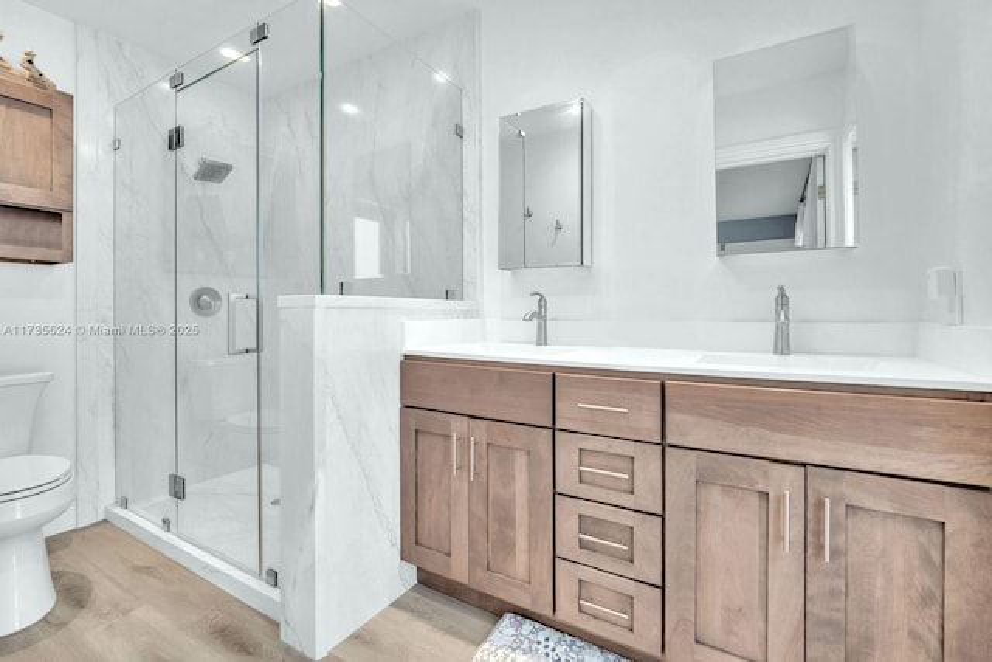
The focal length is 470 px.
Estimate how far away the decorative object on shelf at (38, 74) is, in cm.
198.6
